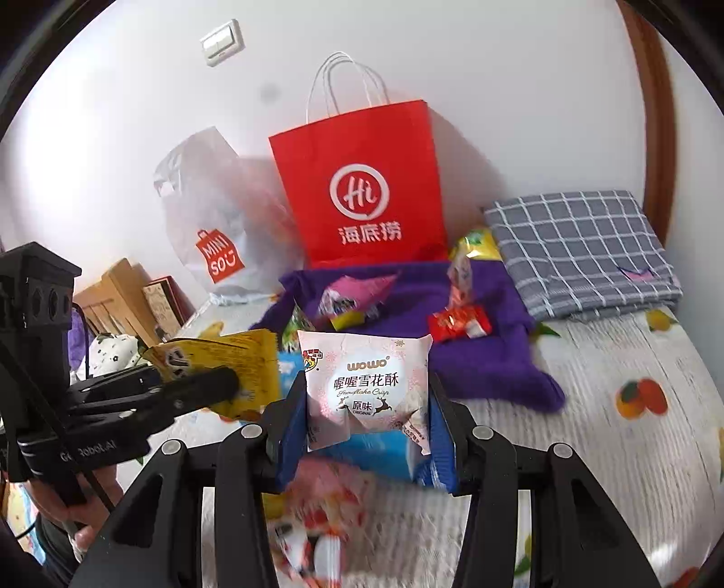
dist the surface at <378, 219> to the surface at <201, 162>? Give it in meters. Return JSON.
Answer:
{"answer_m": 0.292}
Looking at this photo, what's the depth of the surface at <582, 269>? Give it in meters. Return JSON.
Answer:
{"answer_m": 0.308}
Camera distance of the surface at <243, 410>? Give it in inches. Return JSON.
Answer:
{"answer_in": 5.5}
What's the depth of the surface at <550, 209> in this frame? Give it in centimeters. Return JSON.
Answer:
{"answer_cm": 36.8}
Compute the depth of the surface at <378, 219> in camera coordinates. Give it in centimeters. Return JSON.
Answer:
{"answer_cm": 38.9}
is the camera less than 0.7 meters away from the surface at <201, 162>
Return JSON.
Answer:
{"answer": true}
